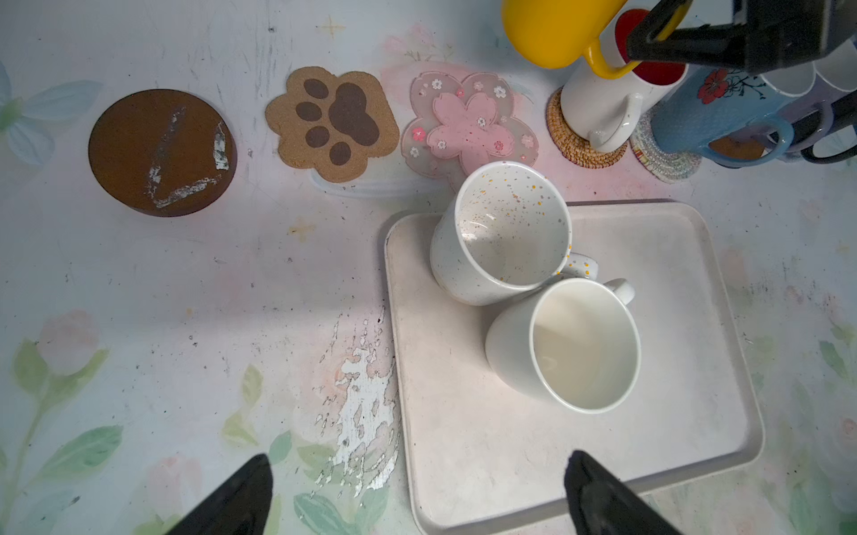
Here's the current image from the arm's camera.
Viewing the camera frame correctly, on which side of the gripper is the speckled mug, right or left?
=> right
Seen from the wrist camera, should the robot steer its gripper left or right to retreat from the speckled mug?
=> left
